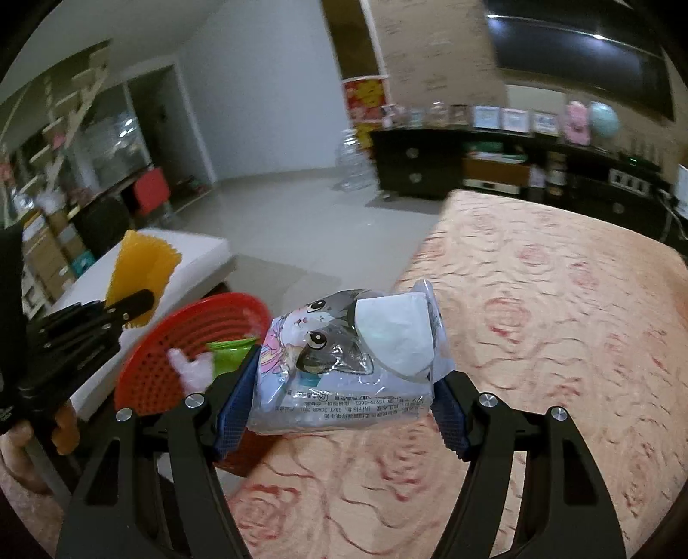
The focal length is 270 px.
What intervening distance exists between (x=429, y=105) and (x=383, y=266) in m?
1.177

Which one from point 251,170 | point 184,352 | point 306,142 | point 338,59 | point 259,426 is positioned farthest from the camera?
point 251,170

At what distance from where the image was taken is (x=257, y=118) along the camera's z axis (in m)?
2.170

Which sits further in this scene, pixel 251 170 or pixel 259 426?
pixel 251 170

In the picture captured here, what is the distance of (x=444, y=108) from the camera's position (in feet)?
3.478

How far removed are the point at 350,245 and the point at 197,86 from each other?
10.077ft

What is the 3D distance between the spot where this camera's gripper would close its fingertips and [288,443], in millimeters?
145

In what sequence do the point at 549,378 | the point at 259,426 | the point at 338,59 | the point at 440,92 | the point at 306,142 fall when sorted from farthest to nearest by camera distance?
the point at 306,142, the point at 338,59, the point at 440,92, the point at 549,378, the point at 259,426

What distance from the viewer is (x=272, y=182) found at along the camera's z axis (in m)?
2.498

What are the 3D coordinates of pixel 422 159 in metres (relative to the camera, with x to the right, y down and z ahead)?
(0.418, -0.641, 1.223)

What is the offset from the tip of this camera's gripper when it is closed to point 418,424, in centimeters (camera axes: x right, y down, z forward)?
(6.6, 8.6, 7.2)

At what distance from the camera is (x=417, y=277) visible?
0.350m

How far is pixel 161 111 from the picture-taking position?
284.5cm

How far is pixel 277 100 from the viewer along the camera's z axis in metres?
1.923

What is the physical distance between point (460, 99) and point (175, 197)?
157.95 inches

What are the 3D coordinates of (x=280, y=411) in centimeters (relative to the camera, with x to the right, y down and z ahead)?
(-2.2, 4.6, 8.6)

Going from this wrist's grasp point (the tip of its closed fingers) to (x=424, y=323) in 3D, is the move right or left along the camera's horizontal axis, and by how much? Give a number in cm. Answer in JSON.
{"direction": "right", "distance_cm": 2.7}

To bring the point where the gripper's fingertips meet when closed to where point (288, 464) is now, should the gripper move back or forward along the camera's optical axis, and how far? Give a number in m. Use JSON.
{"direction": "forward", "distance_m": 0.062}

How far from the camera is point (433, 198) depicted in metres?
1.445

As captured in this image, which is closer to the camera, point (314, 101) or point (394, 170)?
point (394, 170)

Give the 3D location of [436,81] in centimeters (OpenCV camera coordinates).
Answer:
(58.7, -124.7, 121.0)

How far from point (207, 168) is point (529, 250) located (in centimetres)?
382.9

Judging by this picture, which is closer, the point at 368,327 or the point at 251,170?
the point at 368,327

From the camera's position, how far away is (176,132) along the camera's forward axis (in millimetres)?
2964

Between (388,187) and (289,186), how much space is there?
44.08 inches

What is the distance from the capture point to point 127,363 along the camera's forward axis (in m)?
0.234

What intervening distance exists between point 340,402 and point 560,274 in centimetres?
38.0
